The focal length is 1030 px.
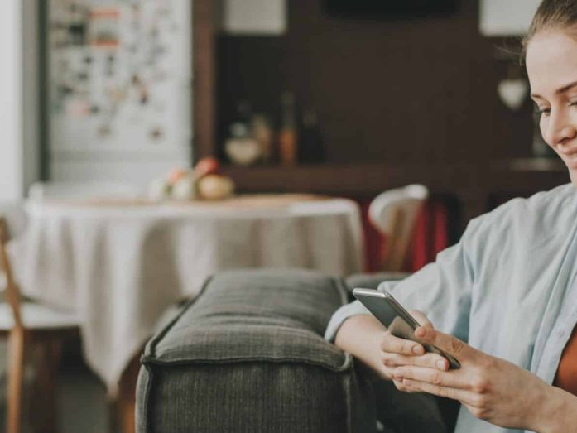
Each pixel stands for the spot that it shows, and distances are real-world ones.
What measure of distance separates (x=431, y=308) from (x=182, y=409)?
1.24 ft

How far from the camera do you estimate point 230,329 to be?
1334 mm

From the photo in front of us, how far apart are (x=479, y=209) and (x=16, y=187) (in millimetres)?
1963

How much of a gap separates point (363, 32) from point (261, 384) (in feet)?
12.8

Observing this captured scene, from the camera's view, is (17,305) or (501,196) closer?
(17,305)

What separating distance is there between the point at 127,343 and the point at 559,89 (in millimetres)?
2059

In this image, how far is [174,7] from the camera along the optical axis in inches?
184

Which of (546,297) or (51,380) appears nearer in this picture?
(546,297)

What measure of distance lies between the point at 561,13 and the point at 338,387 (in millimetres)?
532

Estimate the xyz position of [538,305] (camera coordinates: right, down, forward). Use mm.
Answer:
(324, 115, 1330)

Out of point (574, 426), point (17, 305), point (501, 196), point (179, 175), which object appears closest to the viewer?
point (574, 426)

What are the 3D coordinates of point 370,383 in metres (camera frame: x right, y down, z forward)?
(0.12, 0.24, 1.45)

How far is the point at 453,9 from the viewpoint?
4.89 meters

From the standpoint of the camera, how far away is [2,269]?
3033mm

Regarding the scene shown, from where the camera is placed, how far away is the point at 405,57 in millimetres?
4964

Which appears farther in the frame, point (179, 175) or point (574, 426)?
point (179, 175)

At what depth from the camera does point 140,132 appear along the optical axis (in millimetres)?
4730

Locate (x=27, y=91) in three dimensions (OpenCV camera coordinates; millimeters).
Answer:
(-1092, -524, 4374)

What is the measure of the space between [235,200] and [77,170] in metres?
1.41

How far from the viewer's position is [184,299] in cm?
312

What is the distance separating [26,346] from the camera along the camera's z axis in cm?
309

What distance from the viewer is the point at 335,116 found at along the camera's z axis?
16.5ft

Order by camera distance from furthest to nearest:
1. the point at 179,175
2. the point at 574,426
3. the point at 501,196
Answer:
the point at 501,196 → the point at 179,175 → the point at 574,426
